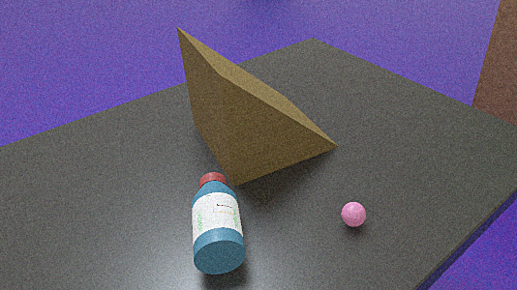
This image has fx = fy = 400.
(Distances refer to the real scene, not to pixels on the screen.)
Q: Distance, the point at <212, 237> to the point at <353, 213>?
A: 14.5 centimetres
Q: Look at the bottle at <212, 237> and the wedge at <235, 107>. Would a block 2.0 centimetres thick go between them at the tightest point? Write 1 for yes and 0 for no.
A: 0
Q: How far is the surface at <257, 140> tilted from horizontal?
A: 90°
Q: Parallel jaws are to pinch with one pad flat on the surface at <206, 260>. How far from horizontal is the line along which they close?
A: 0°
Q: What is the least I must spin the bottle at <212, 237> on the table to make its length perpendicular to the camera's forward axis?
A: 81°
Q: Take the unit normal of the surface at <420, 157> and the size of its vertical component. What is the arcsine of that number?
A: 90°
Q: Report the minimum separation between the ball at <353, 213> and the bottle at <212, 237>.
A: 10.6 centimetres
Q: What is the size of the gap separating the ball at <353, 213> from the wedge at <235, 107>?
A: 10.4 centimetres
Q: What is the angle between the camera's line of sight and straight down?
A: 52°
